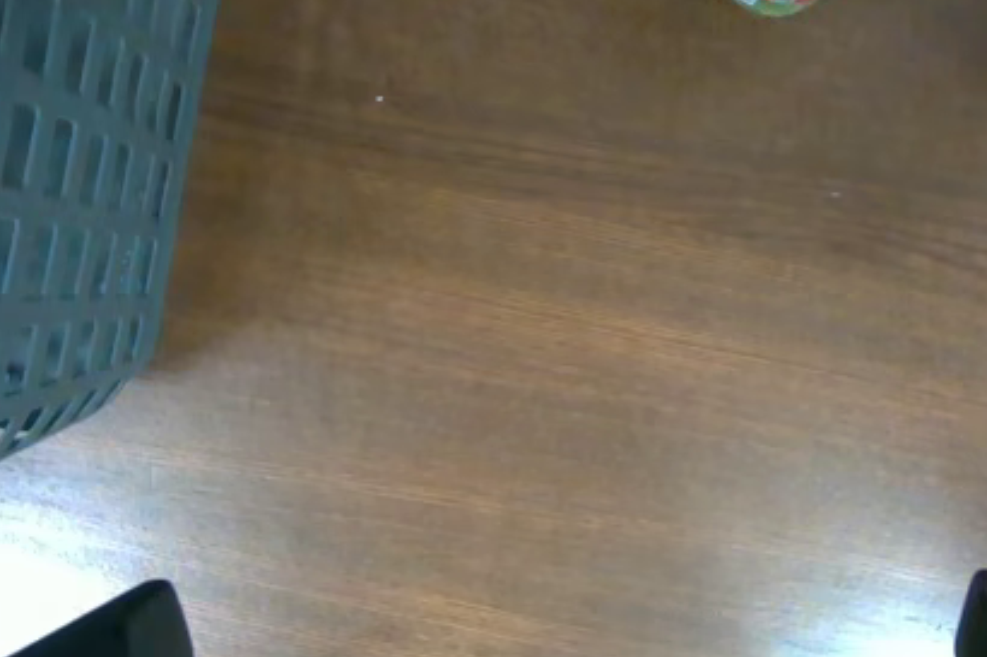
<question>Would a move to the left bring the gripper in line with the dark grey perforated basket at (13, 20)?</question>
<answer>Yes.</answer>
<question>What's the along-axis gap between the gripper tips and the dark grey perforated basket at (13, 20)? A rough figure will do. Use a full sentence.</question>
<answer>The axial distance from the jaws to the dark grey perforated basket at (13, 20) is 18 centimetres.</answer>
